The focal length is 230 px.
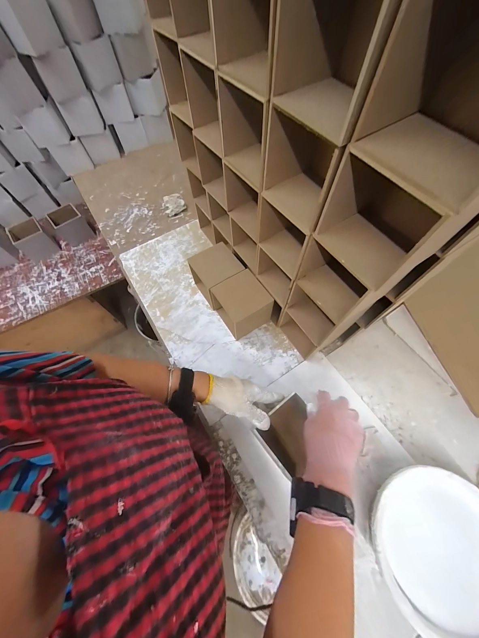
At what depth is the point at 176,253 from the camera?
0.745 metres

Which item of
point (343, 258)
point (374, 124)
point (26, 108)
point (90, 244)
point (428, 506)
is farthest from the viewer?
point (90, 244)

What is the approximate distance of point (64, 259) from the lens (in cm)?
99.7

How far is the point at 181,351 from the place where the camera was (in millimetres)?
595

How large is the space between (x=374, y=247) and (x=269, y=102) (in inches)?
8.36

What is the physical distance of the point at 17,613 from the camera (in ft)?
0.399

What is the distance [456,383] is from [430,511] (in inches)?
12.02

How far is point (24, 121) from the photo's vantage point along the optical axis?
0.785 meters

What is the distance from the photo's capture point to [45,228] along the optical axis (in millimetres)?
1096

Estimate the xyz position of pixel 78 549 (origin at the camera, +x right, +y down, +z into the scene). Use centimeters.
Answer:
(-10.2, 14.6, 14.4)

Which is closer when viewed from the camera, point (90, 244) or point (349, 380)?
point (349, 380)

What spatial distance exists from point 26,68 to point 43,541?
1.179 metres

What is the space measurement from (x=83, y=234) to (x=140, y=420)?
1209 millimetres

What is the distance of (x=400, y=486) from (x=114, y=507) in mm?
463

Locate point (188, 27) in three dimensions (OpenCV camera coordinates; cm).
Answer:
(-7.2, -41.4, 32.4)

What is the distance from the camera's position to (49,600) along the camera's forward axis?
13.5 centimetres

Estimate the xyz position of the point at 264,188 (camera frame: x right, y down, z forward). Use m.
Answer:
(0.038, -0.202, 0.354)

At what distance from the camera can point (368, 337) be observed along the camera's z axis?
2.012ft

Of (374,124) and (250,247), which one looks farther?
(250,247)

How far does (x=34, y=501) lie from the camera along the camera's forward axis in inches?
5.86

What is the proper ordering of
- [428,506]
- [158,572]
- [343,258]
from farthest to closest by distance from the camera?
1. [428,506]
2. [343,258]
3. [158,572]

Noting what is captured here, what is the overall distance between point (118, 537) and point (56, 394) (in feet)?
0.402

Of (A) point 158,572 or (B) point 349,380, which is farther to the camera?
(B) point 349,380
